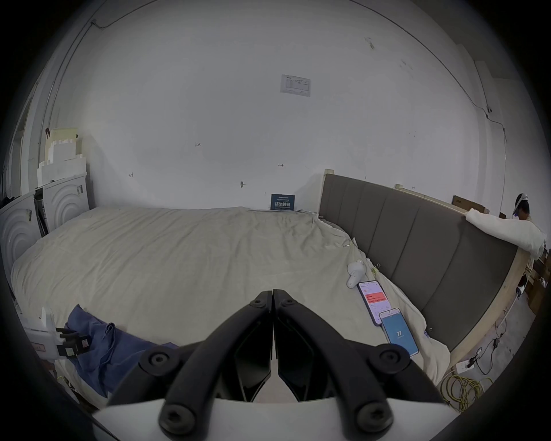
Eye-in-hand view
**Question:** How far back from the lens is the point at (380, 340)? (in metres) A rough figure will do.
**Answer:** About 0.27 m.

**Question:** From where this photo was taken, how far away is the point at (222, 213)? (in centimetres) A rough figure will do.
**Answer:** About 100 cm.

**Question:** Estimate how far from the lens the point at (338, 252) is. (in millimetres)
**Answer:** About 624 mm.

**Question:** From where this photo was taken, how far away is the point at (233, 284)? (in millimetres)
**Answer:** About 439 mm.

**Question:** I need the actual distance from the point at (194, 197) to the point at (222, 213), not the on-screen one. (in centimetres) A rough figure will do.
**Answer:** About 32 cm.

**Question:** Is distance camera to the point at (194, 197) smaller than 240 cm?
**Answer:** Yes.

